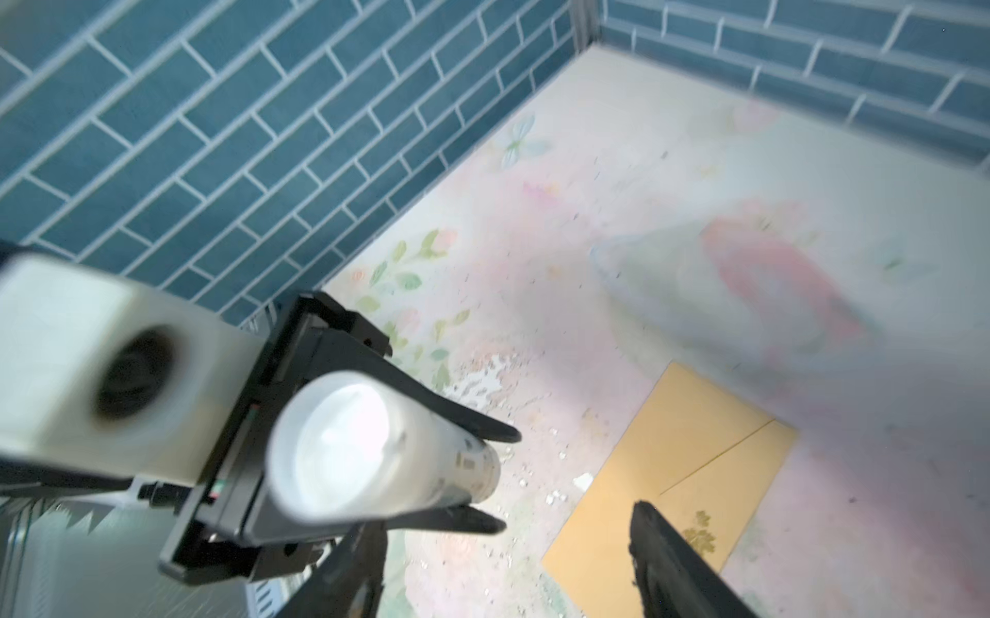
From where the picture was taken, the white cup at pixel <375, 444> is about 2.7 inches away.
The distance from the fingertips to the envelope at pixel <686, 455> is 11.1 inches.
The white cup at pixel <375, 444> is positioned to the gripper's left.
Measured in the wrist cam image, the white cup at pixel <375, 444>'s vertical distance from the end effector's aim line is 1.4 inches up.
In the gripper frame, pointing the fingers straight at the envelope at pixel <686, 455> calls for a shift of 6.6 inches right and 6.0 inches down.
